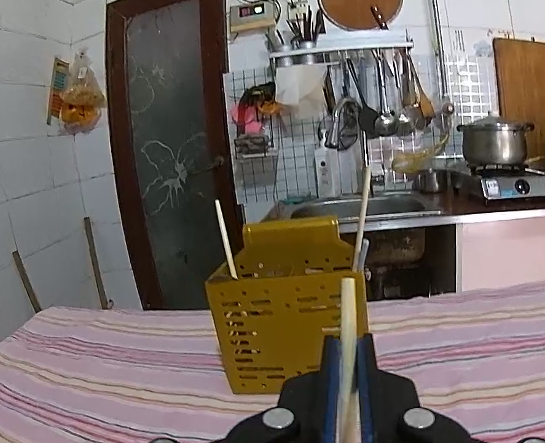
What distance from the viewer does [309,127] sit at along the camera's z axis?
62.75 inches

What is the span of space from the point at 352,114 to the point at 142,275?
1317mm

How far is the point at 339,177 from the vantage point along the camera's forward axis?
1565 mm

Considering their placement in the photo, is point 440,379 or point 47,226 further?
point 47,226

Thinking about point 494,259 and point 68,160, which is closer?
point 494,259

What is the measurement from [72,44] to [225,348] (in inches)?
80.25

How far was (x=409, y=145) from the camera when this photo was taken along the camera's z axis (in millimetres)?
1513

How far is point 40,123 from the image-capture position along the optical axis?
1540mm

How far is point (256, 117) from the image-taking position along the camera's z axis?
159.9 centimetres

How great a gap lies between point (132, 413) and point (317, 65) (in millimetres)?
1415

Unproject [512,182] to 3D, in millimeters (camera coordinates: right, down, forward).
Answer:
(760, -138, 1035)

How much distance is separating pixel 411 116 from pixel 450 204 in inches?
19.04

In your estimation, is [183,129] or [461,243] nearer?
[461,243]

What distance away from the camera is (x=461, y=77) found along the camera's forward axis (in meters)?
1.431

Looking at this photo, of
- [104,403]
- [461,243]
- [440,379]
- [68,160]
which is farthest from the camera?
[68,160]

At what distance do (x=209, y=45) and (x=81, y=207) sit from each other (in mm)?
1044

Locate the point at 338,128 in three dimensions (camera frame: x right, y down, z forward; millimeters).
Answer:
(257, -379, 1488)

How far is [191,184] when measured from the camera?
177.4 cm

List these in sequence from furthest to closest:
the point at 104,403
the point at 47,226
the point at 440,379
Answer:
1. the point at 47,226
2. the point at 104,403
3. the point at 440,379

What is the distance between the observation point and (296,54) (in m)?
1.466

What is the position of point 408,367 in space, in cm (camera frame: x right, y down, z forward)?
(14.2, 15.7, 36.5)

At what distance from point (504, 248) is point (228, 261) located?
1.001 meters

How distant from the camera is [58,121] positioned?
65.40 inches
